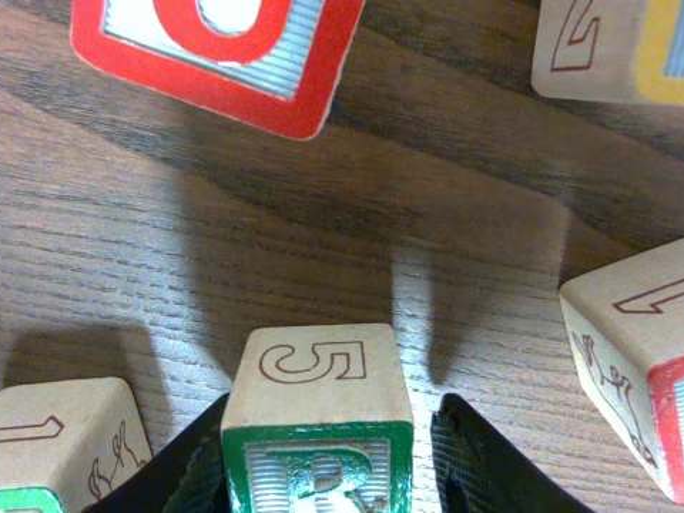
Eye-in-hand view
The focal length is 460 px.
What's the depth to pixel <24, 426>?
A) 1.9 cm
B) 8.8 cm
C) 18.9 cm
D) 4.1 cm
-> B
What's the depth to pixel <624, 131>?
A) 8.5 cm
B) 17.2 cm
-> A
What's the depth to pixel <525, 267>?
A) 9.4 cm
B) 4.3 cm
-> A
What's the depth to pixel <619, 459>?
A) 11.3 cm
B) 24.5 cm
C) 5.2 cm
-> A
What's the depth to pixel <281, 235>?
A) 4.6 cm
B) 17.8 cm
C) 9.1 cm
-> C
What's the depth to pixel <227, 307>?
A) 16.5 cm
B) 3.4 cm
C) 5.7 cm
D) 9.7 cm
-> D
